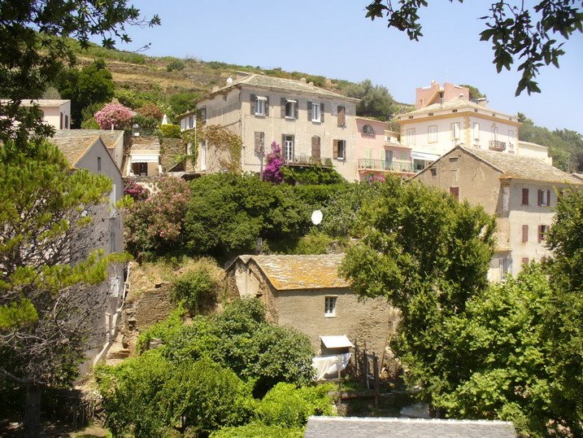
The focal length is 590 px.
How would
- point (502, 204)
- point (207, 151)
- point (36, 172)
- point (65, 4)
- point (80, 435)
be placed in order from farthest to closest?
point (207, 151) > point (502, 204) > point (80, 435) > point (36, 172) > point (65, 4)

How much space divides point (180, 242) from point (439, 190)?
14896 millimetres

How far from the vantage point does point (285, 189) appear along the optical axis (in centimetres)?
3625

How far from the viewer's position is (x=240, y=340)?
23.7m

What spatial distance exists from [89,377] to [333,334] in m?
10.7

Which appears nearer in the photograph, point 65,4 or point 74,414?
point 65,4

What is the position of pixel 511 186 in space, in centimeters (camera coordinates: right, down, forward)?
(1315, -192, 3541)

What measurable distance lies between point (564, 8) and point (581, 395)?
11948 mm

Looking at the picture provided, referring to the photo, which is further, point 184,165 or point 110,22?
point 184,165

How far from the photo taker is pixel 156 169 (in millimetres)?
46562

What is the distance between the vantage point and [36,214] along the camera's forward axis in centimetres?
1742

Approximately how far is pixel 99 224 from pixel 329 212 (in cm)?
1502

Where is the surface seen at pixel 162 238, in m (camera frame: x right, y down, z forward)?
(-7.00, 1.08, 32.12)

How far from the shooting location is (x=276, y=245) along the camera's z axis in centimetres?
3381

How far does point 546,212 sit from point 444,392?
2118 cm

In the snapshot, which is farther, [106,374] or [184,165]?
[184,165]

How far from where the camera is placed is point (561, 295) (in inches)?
610

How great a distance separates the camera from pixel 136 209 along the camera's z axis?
107 feet

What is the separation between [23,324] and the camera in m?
15.0

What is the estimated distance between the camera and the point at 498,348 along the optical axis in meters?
19.4

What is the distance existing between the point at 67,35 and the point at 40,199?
8.40m

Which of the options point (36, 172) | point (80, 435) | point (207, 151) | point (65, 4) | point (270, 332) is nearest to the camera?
point (65, 4)

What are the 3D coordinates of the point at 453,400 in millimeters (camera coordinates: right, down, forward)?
(5409, 6075, 19828)
